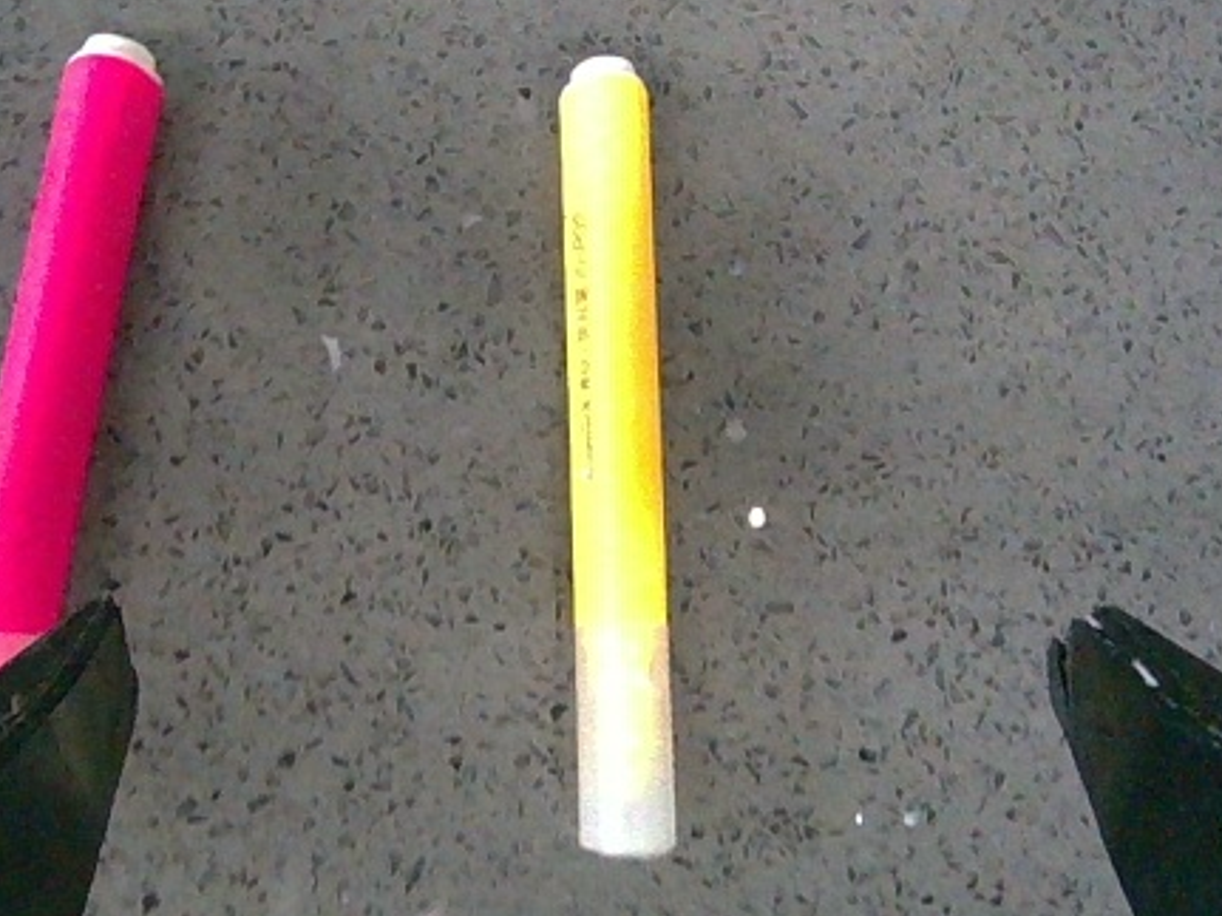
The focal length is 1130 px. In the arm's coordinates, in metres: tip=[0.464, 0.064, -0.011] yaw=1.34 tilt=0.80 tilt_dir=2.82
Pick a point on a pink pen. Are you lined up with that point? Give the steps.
Pink pen: pixel (83, 219)
Spot straight below the gripper: (478, 666)
Gap right in the picture ≈ -0.066 m
Gap up in the picture ≈ 0.066 m
Picture right, in the arm's axes = (cos(yaw), sin(yaw)) = (cos(1.34), sin(1.34)) = (0.229, 0.973)
Picture up, in the arm's axes = (-sin(yaw), cos(yaw)) = (-0.973, 0.229)
Move = gap right · picture right + gap up · picture up = -0.066 · (0.229, 0.973) + 0.066 · (-0.973, 0.229) = (-0.079, -0.049) m
Target = tip + move = (0.464, 0.064) + (-0.079, -0.049) = (0.385, 0.015) m
Length of the move = √((-0.079)² + (-0.049)²) = 0.093 m
Lined up (within 0.02 m)? 0.093 ≥ 0.02, so no
